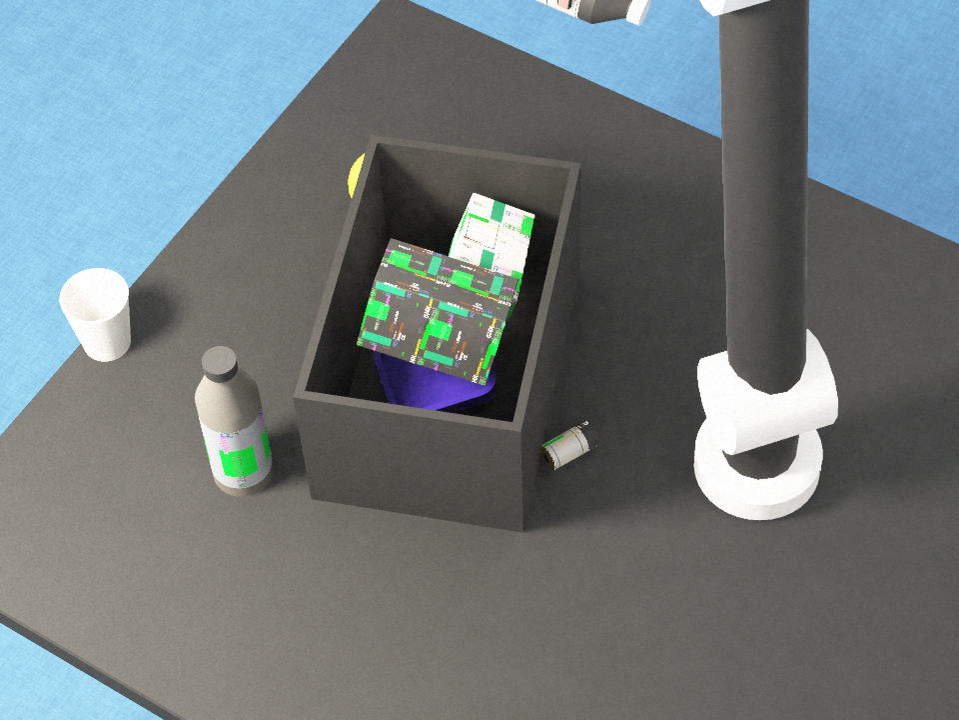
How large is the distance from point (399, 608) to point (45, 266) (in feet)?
4.247

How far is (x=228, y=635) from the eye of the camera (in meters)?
1.984

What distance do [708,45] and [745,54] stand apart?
65.70 inches

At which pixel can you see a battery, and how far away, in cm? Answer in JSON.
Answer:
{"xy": [569, 445], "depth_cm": 205.8}

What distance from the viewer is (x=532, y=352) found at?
1.941 meters

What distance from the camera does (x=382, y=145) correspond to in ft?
6.838

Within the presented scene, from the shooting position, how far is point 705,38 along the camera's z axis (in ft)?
10.908

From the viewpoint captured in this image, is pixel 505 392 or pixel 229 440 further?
pixel 505 392

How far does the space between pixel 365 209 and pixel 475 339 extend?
0.647ft

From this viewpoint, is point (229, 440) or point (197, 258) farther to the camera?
point (197, 258)

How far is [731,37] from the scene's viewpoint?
65.74 inches

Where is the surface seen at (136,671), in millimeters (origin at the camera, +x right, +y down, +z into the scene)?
(-303, 275, 1967)

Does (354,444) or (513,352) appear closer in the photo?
(354,444)

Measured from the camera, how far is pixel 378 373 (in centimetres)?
206.4

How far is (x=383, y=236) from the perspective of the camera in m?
2.179

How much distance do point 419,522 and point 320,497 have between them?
3.74 inches

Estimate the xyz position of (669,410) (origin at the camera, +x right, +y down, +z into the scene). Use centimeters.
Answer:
(18.0, 4.8, 210.6)

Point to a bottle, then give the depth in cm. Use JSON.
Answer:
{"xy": [233, 425], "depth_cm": 196.7}

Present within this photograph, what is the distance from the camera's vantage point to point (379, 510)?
6.736 feet
